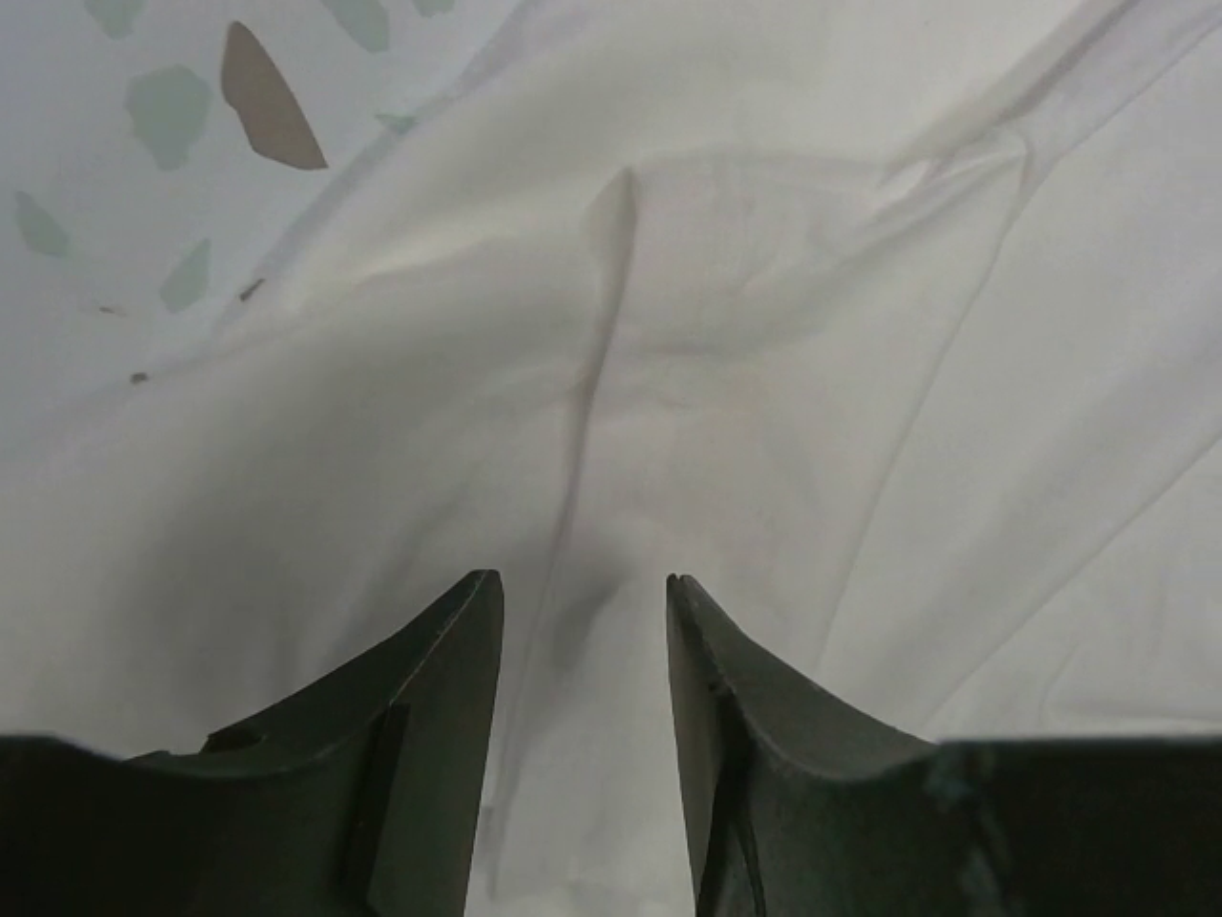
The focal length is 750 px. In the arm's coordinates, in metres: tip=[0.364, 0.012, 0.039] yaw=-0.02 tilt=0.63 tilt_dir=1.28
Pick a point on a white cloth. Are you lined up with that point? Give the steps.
White cloth: at (808, 306)
Where the gripper would land if lowered straight down: (563, 542)
Offset right in the image ≈ 0.059 m
Offset up in the image ≈ 0.054 m
Image right, in the arm's axes = (cos(yaw), sin(yaw)) = (cos(-0.02), sin(-0.02)) = (1.000, -0.020)
Image up, in the arm's axes = (-sin(yaw), cos(yaw)) = (0.020, 1.000)
Move = offset right × image right + offset up × image up = 0.059 × (1.000, -0.020) + 0.054 × (0.020, 1.000) = (0.060, 0.053) m
Target = tip + move = (0.364, 0.012) + (0.060, 0.053) = (0.424, 0.065) m
Length of the move = √(0.060² + 0.053²) = 0.080 m
Lined up (within 0.02 m)? 0.080 ≥ 0.02, so no
